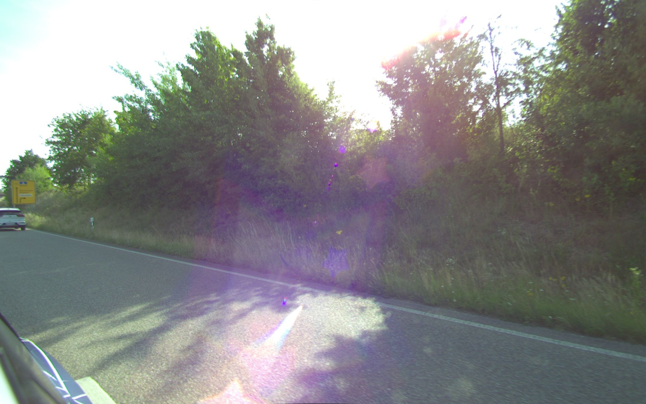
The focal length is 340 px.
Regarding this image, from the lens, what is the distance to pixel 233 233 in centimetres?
1413

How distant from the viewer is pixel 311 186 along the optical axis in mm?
13310

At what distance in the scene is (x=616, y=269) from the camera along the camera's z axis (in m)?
5.97

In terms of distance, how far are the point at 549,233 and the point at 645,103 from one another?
112 inches

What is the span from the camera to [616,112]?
636 centimetres

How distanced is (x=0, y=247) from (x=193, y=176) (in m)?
8.02

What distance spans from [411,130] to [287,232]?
18.1 ft

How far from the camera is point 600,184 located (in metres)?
7.34

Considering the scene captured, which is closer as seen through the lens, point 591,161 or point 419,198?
point 591,161

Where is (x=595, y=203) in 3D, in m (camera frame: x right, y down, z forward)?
(5.98, 0.06, 7.25)

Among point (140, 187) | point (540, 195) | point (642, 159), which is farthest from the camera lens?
point (140, 187)

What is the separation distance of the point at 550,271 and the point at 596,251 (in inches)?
38.6

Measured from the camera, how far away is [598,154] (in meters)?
7.19

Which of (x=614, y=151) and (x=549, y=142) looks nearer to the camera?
(x=614, y=151)

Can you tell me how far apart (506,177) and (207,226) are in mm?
11836

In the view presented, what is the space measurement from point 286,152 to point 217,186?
4.54m

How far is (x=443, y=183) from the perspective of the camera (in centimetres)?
962

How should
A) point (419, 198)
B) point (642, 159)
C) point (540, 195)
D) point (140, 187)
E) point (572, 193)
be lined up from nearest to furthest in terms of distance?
1. point (642, 159)
2. point (572, 193)
3. point (540, 195)
4. point (419, 198)
5. point (140, 187)

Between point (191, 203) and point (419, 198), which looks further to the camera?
point (191, 203)

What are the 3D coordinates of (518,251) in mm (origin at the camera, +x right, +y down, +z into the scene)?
(4282, 1049, 7153)

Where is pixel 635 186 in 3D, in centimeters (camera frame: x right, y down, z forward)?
(662, -30, 701)

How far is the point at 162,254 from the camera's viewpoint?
1102cm

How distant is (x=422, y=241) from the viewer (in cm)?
860
